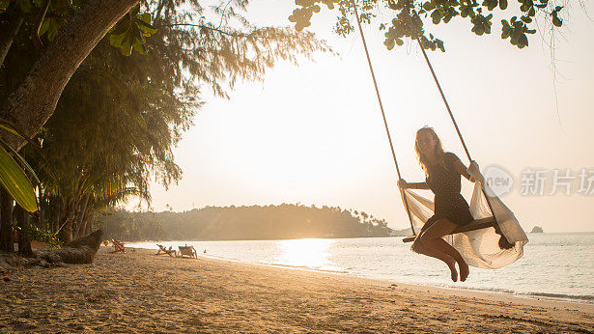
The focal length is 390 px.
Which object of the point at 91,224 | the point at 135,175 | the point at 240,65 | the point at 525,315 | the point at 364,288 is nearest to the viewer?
the point at 525,315

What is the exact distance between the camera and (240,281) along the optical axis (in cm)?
754

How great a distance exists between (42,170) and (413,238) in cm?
740

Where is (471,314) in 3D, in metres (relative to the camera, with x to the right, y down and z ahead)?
(2.44, 2.06, 5.24)

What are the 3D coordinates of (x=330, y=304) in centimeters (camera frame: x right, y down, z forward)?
(46, 187, 518)

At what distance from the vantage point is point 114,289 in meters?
4.78

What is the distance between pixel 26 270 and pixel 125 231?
78.3m

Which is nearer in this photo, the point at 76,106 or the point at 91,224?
the point at 76,106

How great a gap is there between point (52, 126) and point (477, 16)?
5.18 m

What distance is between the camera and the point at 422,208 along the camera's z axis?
16.1 feet

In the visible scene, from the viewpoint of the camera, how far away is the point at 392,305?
5584 millimetres

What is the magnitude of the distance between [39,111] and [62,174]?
470 centimetres

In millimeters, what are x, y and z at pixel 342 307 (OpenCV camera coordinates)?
(596, 1832, 4960)

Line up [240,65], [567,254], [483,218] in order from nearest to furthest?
[483,218] → [240,65] → [567,254]

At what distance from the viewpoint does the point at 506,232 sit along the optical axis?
3730 mm

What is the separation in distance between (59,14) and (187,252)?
20.5 m

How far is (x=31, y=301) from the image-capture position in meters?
3.51

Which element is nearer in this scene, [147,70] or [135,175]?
[147,70]

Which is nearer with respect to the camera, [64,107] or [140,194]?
[64,107]

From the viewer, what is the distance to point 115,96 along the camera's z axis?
15.5 feet

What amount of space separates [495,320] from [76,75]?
5823 millimetres

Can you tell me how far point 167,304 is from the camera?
4110mm

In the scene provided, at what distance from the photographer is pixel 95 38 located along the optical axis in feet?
7.37
